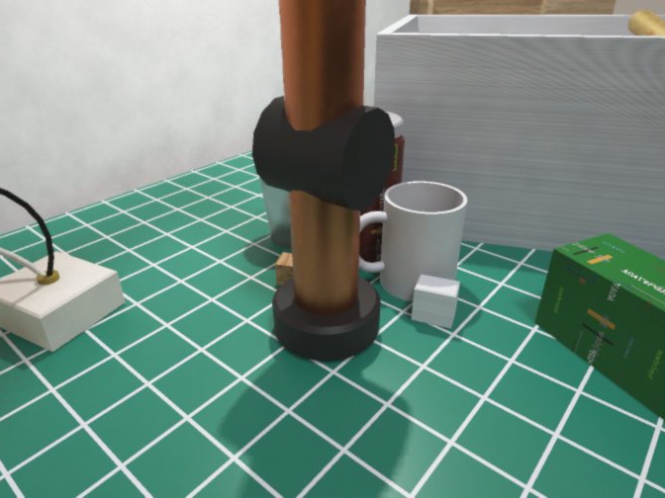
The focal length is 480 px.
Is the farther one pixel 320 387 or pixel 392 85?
pixel 392 85

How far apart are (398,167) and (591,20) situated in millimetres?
391

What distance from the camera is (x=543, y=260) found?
1.729 feet

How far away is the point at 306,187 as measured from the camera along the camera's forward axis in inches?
12.90

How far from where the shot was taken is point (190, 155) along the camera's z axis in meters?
0.822

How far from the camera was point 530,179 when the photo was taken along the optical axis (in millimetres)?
512

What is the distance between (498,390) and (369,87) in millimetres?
937

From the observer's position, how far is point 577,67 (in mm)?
452

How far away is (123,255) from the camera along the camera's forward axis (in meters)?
0.538

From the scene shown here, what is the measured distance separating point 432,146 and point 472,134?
0.042 m

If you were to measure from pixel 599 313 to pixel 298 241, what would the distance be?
233 mm

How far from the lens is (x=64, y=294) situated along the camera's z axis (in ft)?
1.326

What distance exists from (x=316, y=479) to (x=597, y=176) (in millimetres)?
402

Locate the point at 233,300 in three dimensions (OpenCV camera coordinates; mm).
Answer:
(-96, 50, 462)

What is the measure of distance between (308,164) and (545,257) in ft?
1.104

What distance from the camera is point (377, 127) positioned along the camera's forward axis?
32.3 cm

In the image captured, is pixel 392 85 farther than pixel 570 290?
Yes

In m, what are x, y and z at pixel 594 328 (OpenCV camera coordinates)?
(0.201, 0.061, 0.376)

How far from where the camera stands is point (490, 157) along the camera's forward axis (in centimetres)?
51.2

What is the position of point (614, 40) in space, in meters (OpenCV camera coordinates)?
(0.249, -0.186, 0.434)
